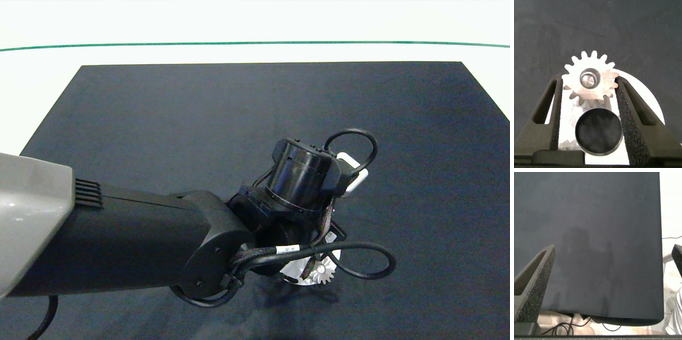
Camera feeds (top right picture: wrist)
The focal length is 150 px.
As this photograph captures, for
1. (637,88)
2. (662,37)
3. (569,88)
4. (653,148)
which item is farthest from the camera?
(662,37)

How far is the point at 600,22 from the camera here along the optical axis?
0.174 metres

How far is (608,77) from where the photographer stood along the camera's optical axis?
0.111 m

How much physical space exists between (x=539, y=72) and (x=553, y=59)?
2.1 cm

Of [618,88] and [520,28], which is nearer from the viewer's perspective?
[618,88]

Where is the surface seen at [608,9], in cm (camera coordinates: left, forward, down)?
(-1.1, 17.6, -8.5)

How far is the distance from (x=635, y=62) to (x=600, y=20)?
0.062 meters

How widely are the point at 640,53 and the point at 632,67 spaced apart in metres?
0.019

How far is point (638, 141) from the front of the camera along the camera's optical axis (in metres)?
0.081

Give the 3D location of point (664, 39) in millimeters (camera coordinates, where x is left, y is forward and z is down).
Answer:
(-73, 181, -49)

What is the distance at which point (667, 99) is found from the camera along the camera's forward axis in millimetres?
179

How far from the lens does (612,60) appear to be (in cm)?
17.3

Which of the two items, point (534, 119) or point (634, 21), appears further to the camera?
point (634, 21)

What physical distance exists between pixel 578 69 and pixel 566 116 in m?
0.066

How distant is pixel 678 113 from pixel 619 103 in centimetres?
10.0

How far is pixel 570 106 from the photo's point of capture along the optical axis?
6.10 inches

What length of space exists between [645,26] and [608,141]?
0.135 metres

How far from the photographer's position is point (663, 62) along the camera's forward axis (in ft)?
0.591

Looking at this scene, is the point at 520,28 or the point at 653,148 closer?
the point at 653,148

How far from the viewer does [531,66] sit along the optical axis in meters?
0.163

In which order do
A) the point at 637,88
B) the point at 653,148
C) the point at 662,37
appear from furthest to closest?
the point at 662,37, the point at 637,88, the point at 653,148

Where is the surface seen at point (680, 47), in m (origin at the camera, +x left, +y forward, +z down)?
(-0.091, 0.183, -0.040)

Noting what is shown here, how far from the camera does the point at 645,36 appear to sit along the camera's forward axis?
0.587ft
